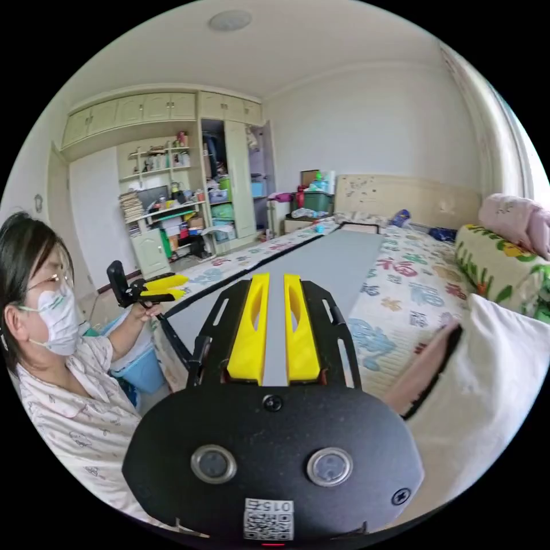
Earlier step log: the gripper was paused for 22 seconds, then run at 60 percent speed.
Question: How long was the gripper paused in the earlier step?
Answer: 22 seconds

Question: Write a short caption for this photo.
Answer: Bedroom seen from a gripper's wrist camera

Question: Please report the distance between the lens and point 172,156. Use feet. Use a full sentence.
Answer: Point 172,156 sits 9.2 ft from the camera.

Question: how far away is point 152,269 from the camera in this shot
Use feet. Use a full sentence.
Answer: The estimated depth of point 152,269 from the camera is 9.8 ft.

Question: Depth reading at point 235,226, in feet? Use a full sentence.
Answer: The z-distance from the camera to point 235,226 is 13.2 ft.

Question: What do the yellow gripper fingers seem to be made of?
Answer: They seem to be made of plastic.

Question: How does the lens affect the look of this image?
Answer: It is a fisheye view, with a round frame, black corners and curved lines.

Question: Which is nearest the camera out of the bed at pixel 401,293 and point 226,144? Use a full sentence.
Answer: Between the bed at pixel 401,293 and point 226,144, the one closer to the camera is the bed at pixel 401,293.

